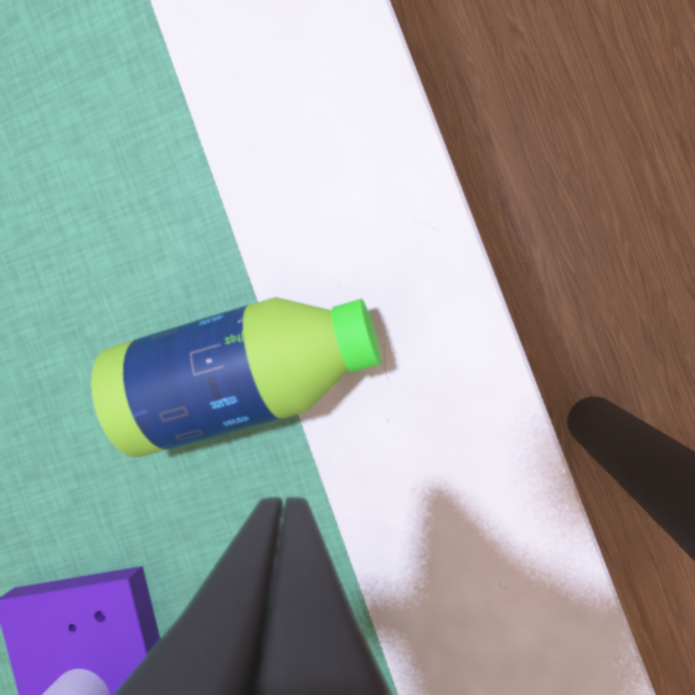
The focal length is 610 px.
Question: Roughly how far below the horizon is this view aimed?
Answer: 80 deg

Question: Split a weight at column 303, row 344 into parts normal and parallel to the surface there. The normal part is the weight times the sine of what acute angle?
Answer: 59 deg

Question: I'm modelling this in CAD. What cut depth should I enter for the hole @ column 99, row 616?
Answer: 0.006 m

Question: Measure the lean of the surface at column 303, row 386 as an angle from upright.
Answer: 44 deg

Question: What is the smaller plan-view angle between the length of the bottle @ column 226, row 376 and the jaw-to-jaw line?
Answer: 15 deg

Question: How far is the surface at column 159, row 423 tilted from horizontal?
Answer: 28 deg

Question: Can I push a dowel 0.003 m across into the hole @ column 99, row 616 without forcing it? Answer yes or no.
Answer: yes

